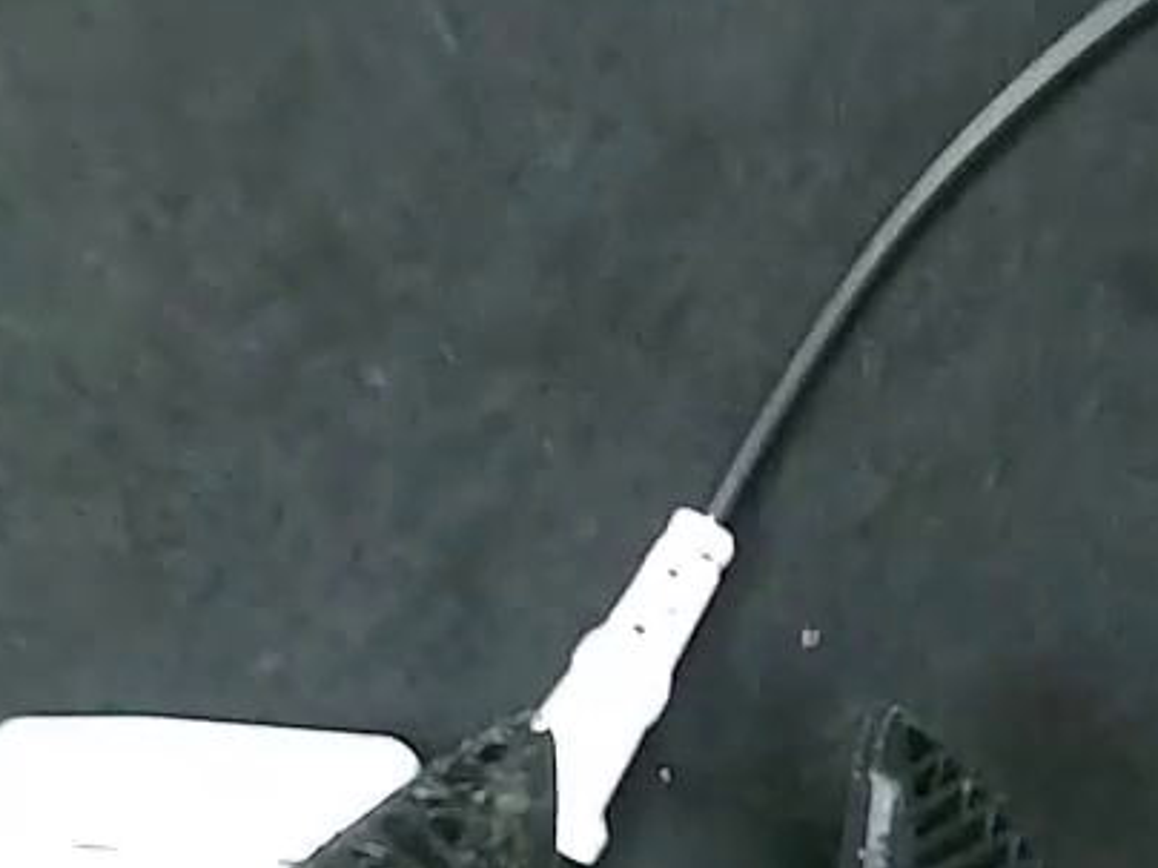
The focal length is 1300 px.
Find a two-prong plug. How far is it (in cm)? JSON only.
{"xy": [634, 671], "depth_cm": 15.0}
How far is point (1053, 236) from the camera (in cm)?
14.9
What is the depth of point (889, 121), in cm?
14.7
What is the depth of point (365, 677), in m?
0.157
